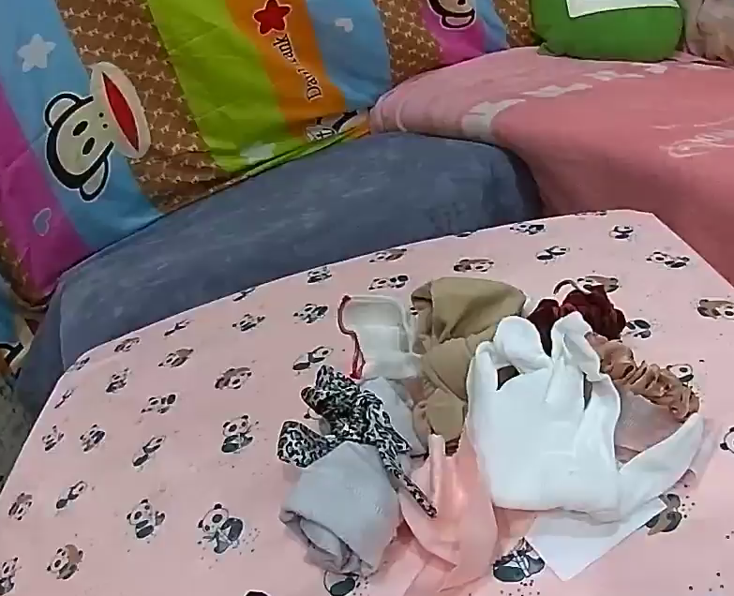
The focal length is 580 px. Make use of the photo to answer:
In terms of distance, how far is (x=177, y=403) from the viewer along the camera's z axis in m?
0.463

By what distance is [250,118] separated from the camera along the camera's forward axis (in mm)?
1017

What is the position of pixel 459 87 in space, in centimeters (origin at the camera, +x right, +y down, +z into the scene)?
(15.2, -40.3, 104.0)

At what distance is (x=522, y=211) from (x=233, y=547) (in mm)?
703

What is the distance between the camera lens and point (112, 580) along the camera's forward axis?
31.2 centimetres

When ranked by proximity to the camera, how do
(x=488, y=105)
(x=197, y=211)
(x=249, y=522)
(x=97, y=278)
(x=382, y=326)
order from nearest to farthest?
(x=249, y=522), (x=382, y=326), (x=97, y=278), (x=488, y=105), (x=197, y=211)

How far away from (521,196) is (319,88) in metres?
0.460

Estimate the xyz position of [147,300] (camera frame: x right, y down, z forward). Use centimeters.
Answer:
(-27.6, -0.9, 68.9)

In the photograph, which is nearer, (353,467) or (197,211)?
(353,467)

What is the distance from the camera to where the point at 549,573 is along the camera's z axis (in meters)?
0.232

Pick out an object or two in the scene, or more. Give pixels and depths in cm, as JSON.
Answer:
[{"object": "leopard-print strip", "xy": [347, 427], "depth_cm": 29.6}, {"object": "green cushion", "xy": [605, 6], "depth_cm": 111.8}, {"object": "tan cloth", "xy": [459, 338], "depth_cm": 31.2}, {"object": "grey rolled cloth", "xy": [342, 512], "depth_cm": 25.1}, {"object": "tan scrunchie", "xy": [656, 385], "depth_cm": 25.3}, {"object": "blue seat", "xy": [286, 216], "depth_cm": 81.9}]

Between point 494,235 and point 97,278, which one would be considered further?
point 97,278

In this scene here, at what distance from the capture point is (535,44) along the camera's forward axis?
1261 mm

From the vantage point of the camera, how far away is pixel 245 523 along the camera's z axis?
0.319 m

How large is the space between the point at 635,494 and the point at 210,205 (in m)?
0.899

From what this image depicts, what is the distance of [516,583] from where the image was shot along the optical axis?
0.764 ft

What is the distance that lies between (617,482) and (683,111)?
65.1 cm

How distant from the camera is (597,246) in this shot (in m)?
0.490
